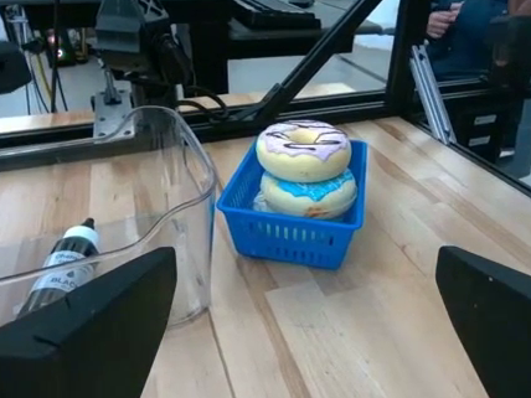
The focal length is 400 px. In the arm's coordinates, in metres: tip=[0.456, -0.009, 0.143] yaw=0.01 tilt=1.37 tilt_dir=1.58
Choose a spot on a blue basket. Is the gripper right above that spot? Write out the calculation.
Blue basket: pixel (294, 232)
Where the gripper would land: below the image
Gap right in the image ≈ 0.007 m
Gap up in the image ≈ 0.167 m
Image right, in the arm's axes = (cos(yaw), sin(yaw)) = (cos(0.01), sin(0.01)) = (1.000, 0.010)
Image up, in the arm's axes = (-sin(yaw), cos(yaw)) = (-0.010, 1.000)
Move = gap right * image right + gap up * image up = 0.007 * (1.000, 0.010) + 0.167 * (-0.010, 1.000) = (0.005, 0.167) m
Goal = tip + move = (0.456, -0.009) + (0.005, 0.167) = (0.461, 0.158) m
Distance to move = sqrt(0.005^2 + 0.167^2) = 0.167 m
Lined up (within 0.02 m)? 0.167 >= 0.02, so no
